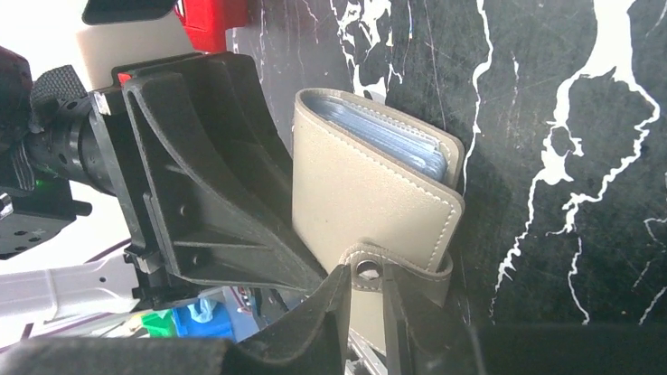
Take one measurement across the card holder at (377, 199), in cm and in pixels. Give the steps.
Real size: about 10.5 cm
Opposite edges: (378, 104), (378, 348)
Apparent size = 348 - 104 = 244 px
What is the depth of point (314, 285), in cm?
18.7
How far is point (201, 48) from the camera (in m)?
0.273
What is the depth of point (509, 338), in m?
0.033
